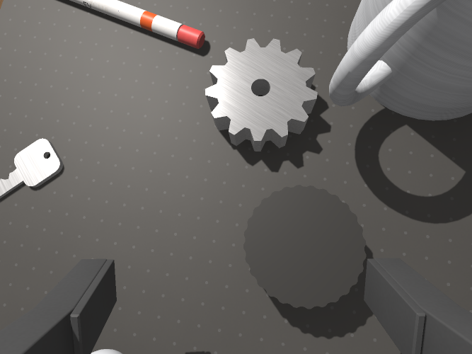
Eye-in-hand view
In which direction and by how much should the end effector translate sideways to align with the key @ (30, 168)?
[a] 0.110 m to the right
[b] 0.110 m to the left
b
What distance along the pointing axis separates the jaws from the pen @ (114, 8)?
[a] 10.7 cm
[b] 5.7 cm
a
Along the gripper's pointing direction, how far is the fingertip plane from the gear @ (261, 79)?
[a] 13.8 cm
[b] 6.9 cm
b
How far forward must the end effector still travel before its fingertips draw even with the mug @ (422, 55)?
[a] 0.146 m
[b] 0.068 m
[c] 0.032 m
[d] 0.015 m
c
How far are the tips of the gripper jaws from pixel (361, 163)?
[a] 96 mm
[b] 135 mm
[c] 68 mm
a
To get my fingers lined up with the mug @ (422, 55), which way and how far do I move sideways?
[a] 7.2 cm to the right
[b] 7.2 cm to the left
a
